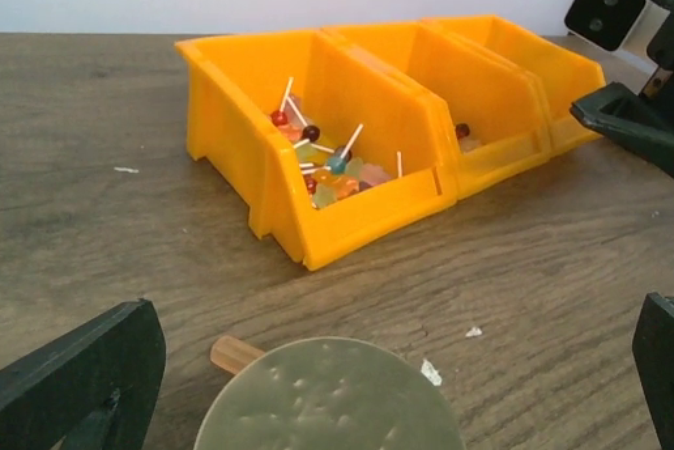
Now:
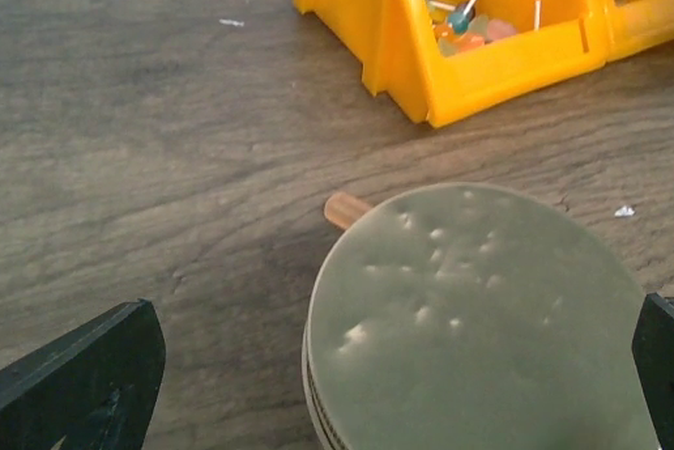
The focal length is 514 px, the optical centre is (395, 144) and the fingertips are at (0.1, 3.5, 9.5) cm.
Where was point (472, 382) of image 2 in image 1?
out of view
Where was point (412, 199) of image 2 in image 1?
[280, 354]
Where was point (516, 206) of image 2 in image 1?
[363, 354]
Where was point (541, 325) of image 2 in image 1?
out of view
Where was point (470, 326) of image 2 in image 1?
out of view
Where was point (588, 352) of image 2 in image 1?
out of view
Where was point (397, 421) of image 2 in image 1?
out of view
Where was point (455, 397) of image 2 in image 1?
out of view
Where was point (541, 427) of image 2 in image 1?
out of view
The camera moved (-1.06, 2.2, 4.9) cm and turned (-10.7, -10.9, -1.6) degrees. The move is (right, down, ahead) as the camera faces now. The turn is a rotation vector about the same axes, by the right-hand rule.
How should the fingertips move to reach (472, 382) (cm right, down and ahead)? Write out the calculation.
Same point in image 1: out of view, so can't triangulate
Depth ≈ 10.5 cm
Right of the camera = (x - centre x) · depth / focal length = (472 - 395) · 10.5 / 514 = 1.6 cm
Down from the camera = (y - centre y) · depth / focal length = (382 - 144) · 10.5 / 514 = 4.9 cm
From the fingertips = (right, down, depth) - fingertips = (1.6, 4.9, 10.5) - (0.1, 3.5, 9.5) = (1.5, 1.4, 1.0) cm
Is that point where the fingertips would close? maybe
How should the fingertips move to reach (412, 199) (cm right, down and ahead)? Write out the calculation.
Same point in image 1: (280, 354)
Lens distortion: small
Corrected for the turn = (280, 354) rotated by (10.7, 10.9, 1.6) degrees = (379, 243)
Disparity in y = 243 - 199 = 44 px
Pixels from centre = 243 - 144 = 99 px
Depth = (focal length · move down - pixels from centre · move ahead) / disparity = (514 · 2.2 - 99 · 4.9) / 44 = (1130.8 - 485.1) / 44 = 645.7 / 44 = 14.7 cm
Right of the camera = (x - centre x) · depth / focal length = (412 - 395) · 14.7 / 514 = 0.5 cm
Down from the camera = (y - centre y) · depth / focal length = (199 - 144) · 14.7 / 514 = 1.6 cm
From the fingertips = (right, down, depth) - fingertips = (0.5, 1.6, 14.7) - (0.1, 3.5, 9.5) = (0.4, -1.9, 5.2) cm
Is that point where the fingertips would close? no
